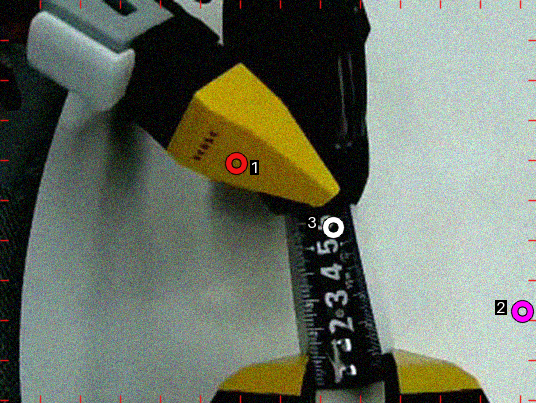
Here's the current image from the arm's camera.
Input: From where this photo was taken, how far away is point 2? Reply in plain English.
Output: Relative to the camera, point 2 sits at a depth of 4.6 inches.
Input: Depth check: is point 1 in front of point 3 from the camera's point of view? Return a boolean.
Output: True
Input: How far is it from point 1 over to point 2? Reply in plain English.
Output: The distance of point 1 from point 2 is about 4.6 inches.
